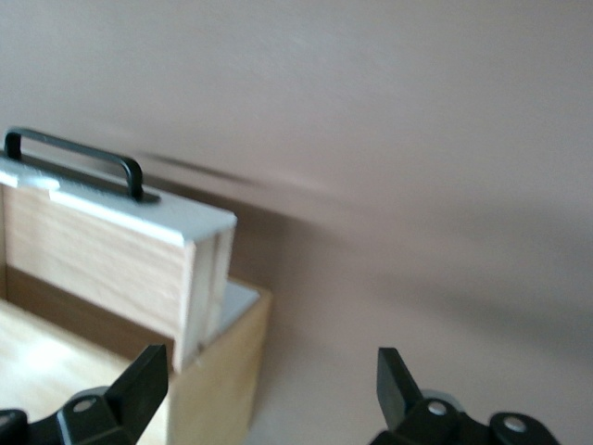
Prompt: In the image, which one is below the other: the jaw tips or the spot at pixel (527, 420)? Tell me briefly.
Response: The spot at pixel (527, 420) appears below the jaw tips in the image.

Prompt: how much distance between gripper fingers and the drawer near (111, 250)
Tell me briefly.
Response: Something like 0.28 meters.

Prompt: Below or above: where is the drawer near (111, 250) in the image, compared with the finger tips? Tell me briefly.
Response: The drawer near (111, 250) appears above the finger tips in the image.

